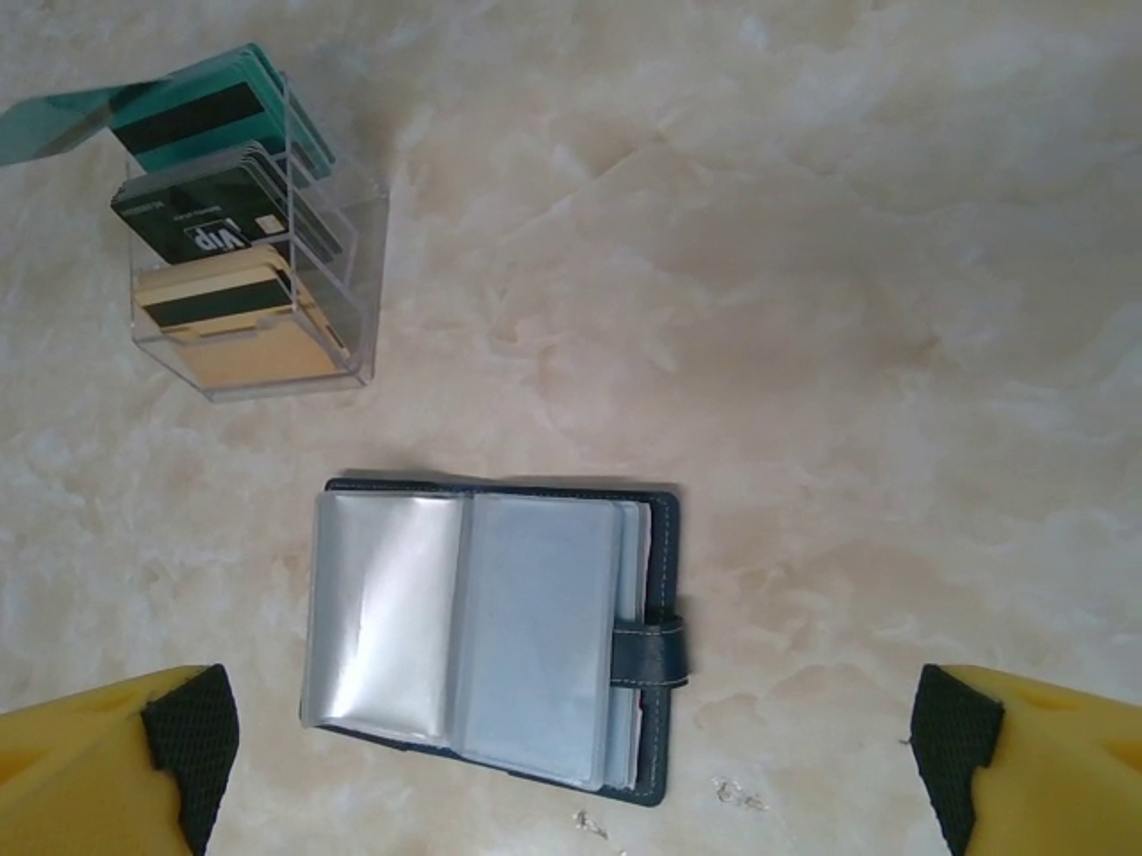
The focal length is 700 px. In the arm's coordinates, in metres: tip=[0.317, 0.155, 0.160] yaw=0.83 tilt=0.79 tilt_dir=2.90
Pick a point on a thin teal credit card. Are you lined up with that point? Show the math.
Thin teal credit card: at (59, 127)
Going straight down, the gripper lands at: (776, 639)
Gap right in the image ≈ -0.232 m
Gap up in the image ≈ 0.187 m
Image right, in the arm's axes = (cos(yaw), sin(yaw)) = (cos(0.83), sin(0.83)) = (0.675, 0.738)
Image up, in the arm's axes = (-sin(yaw), cos(yaw)) = (-0.738, 0.675)
Move = gap right × image right + gap up × image up = -0.232 × (0.675, 0.738) + 0.187 × (-0.738, 0.675) = (-0.295, -0.045) m
New position = tip + move = (0.317, 0.155) + (-0.295, -0.045) = (0.022, 0.110) m
Length of the move = √((-0.295)² + (-0.045)²) = 0.298 m
Lined up (within 0.02 m)? 0.298 ≥ 0.02, so no
